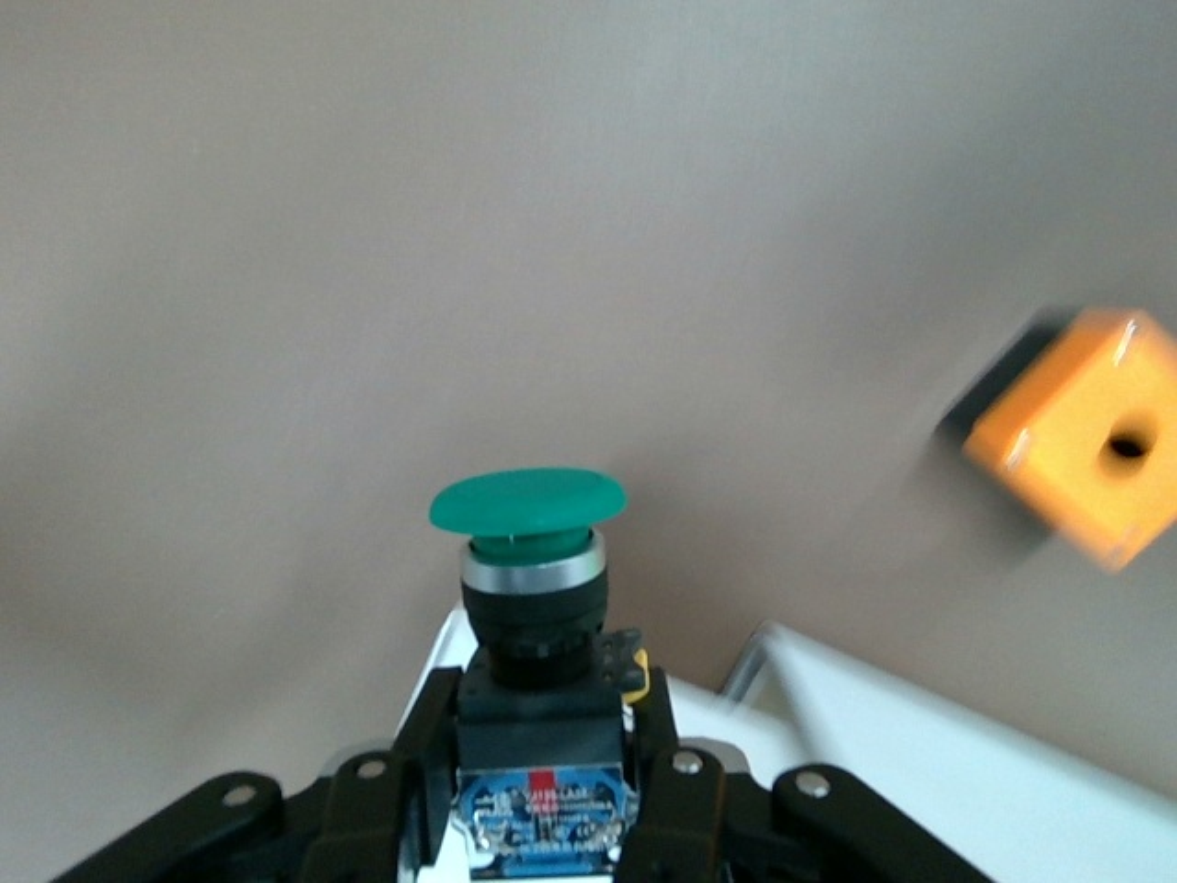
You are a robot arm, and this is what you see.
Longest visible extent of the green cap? 1.4 inches
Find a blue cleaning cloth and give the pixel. not in the image
